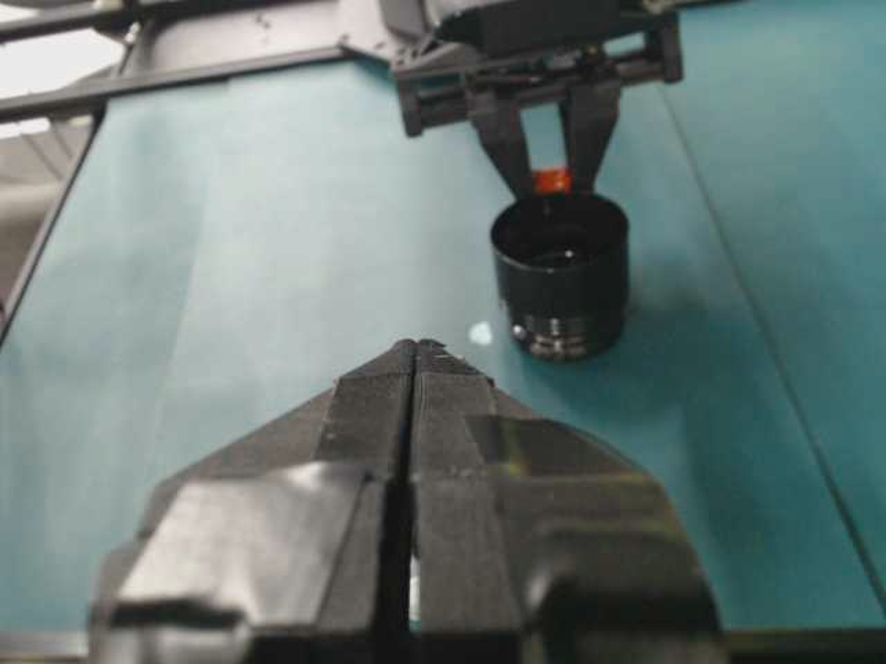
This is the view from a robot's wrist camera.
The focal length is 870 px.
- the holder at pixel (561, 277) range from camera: 0.421 meters
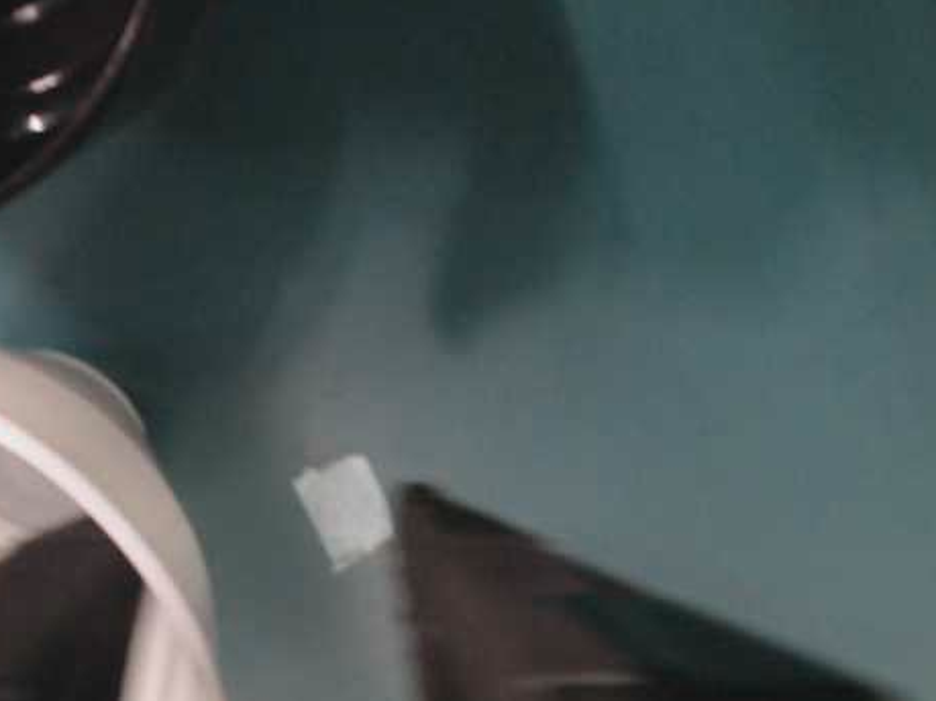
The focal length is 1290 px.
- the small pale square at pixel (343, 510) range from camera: 0.201 meters
